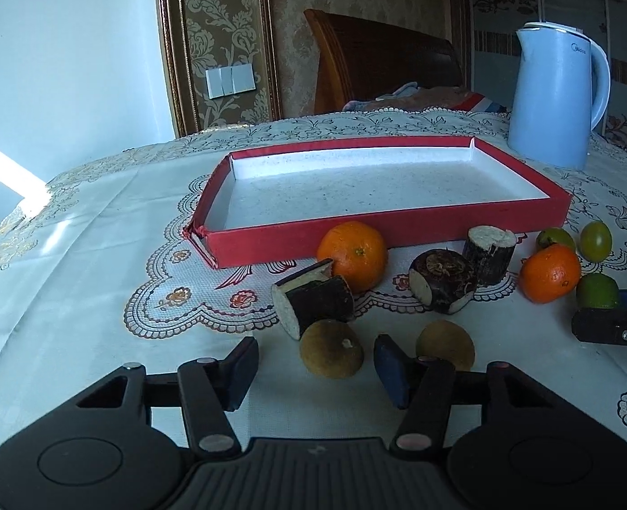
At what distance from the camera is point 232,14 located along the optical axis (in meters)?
0.808

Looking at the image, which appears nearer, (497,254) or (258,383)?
(258,383)

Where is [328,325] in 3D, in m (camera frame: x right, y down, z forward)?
(0.006, 0.031, 0.147)

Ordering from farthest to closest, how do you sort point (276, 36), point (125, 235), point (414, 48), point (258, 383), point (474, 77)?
point (474, 77), point (414, 48), point (276, 36), point (125, 235), point (258, 383)

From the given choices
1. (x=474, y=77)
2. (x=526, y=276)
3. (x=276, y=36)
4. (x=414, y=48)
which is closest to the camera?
(x=526, y=276)

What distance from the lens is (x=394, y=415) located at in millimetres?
132

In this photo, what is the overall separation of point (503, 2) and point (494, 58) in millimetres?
701

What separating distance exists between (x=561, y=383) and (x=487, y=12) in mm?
4000

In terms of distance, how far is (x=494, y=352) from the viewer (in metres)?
0.153

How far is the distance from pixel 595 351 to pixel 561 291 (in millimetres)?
44

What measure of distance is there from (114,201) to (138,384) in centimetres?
36.8

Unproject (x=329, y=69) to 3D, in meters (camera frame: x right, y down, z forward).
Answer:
(0.061, -0.713, 1.155)

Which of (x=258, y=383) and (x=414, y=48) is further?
(x=414, y=48)

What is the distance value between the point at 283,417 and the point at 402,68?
183.3 cm

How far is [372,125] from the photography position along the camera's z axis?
57.8 centimetres

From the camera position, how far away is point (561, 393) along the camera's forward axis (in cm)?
12.4

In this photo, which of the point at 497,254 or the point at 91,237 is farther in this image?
the point at 91,237

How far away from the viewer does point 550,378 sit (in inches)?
5.20

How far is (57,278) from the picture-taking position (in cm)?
23.5

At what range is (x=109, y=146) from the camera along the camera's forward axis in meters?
0.740

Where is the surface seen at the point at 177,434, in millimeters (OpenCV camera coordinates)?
(-61, 80, 126)

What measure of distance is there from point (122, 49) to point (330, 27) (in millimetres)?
810

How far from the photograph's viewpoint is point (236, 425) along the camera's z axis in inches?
5.18
